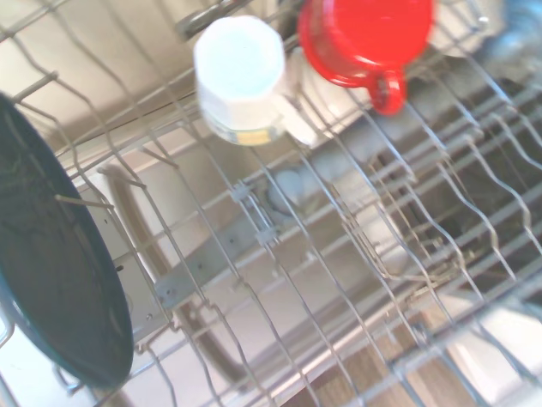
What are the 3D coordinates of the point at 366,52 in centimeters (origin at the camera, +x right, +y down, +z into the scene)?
(6.5, -10.2, 35.0)

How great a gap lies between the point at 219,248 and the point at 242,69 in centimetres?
15.5

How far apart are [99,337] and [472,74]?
33.7 centimetres

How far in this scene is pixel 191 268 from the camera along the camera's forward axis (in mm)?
448

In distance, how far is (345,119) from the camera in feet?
1.426

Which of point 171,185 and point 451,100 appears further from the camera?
point 171,185

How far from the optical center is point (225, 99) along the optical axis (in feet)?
1.124

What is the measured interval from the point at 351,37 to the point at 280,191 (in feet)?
0.430

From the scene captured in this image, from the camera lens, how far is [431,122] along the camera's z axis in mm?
417

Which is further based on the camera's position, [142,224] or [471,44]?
[142,224]

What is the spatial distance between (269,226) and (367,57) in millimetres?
147

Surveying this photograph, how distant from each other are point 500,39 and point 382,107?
104mm

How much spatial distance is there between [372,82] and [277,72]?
3.32 inches

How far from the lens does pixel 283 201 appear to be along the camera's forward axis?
415 mm

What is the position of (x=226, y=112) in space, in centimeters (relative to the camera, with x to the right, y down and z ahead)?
(-3.1, -6.4, 36.2)

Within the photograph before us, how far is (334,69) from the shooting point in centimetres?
38.8

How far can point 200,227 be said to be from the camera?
690 millimetres

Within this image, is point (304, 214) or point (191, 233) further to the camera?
point (191, 233)

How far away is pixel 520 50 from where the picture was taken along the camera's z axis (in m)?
0.382

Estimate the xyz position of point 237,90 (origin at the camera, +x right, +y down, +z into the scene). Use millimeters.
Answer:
(-22, -74, 340)

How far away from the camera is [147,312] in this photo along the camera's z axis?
2.087 feet
